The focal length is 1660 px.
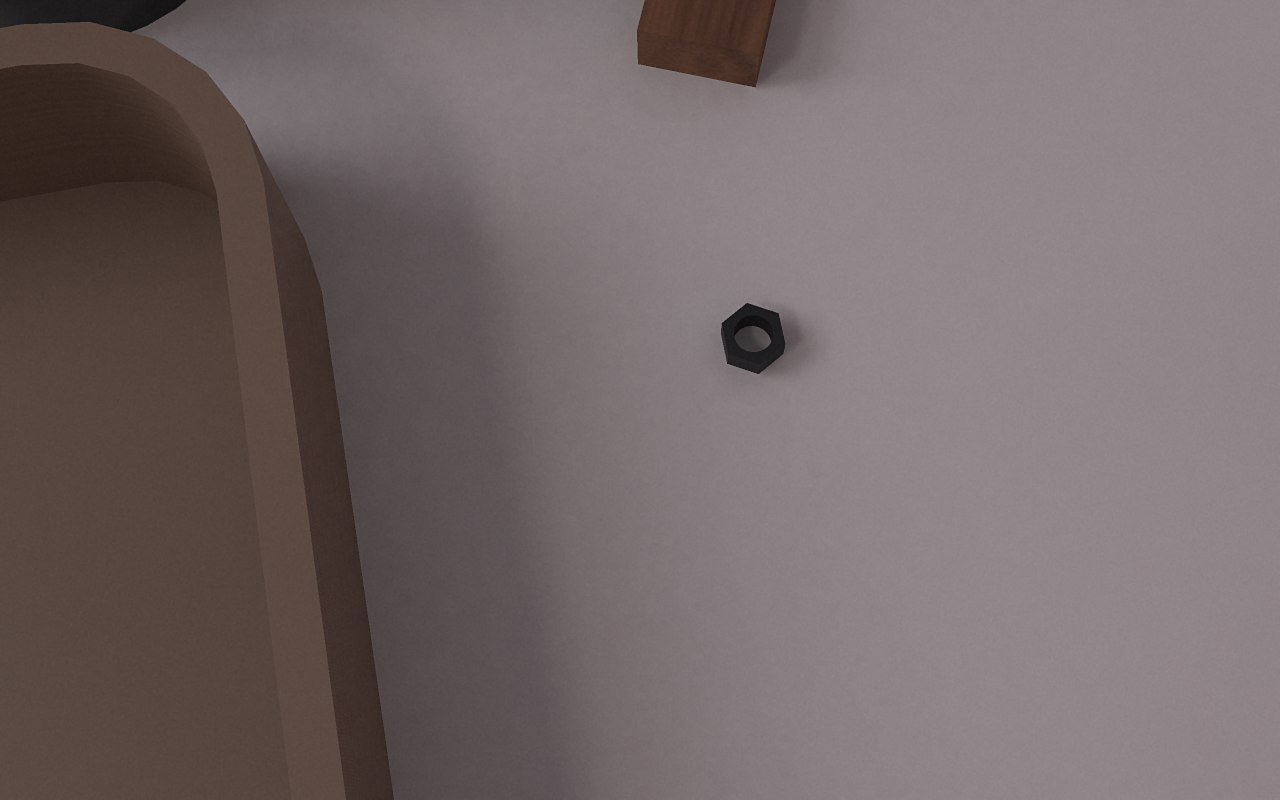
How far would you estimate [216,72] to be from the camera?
297mm

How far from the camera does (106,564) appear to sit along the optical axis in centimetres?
26.6

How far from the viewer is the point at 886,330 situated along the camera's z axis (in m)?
0.280

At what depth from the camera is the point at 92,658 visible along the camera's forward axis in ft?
0.858

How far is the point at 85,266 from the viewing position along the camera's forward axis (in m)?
0.282

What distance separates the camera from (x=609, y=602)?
0.266 meters

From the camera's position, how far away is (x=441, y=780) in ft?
0.846

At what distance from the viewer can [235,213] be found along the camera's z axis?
241 mm

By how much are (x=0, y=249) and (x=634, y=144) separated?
0.361 feet

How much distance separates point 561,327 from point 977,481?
0.074 m

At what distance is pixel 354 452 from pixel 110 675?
0.052 meters

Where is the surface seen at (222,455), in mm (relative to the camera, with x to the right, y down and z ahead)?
(-68, 9, 272)

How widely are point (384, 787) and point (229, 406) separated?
6.9 cm

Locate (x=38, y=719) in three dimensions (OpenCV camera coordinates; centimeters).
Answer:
(-9.4, 5.0, 25.9)

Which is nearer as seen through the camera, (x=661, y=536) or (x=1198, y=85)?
(x=661, y=536)

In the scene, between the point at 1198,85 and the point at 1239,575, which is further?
the point at 1198,85

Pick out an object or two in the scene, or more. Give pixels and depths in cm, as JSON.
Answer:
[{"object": "nut", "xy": [757, 320], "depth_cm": 27.8}]
